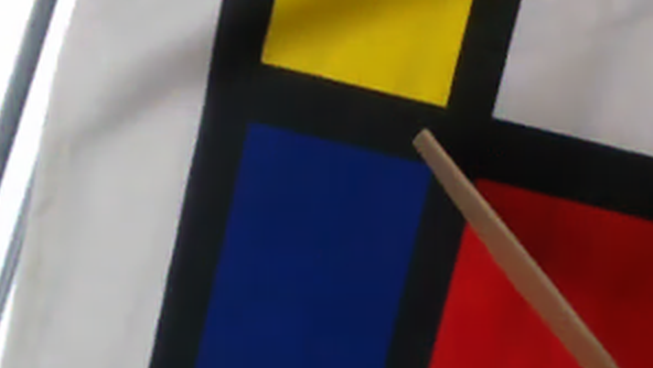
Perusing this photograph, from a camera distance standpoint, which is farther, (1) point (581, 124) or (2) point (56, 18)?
(2) point (56, 18)

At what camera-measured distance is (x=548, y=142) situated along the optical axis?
0.427 m

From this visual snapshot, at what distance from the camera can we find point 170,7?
44.6 cm

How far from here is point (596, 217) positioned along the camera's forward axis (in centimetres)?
42.5

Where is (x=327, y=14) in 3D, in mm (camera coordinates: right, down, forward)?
(1, -73, 435)

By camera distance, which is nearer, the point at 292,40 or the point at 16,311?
the point at 292,40

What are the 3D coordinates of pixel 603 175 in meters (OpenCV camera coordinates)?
(0.120, -0.004, 0.423)

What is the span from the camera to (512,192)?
432mm

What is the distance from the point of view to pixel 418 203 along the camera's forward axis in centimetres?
43.9

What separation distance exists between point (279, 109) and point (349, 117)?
31 millimetres

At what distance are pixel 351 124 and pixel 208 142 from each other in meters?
0.064

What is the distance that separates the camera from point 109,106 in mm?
457

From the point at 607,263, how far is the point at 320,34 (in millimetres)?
160

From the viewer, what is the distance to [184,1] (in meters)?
0.445

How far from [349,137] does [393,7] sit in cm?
5.9

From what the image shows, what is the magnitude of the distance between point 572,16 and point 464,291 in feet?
0.424

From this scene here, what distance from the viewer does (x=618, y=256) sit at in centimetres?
42.5

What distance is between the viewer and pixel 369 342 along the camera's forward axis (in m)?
0.449

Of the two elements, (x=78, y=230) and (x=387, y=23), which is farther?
(x=78, y=230)

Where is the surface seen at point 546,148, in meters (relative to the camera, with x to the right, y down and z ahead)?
(0.095, -0.016, 0.427)

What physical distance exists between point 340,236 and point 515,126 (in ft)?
0.300
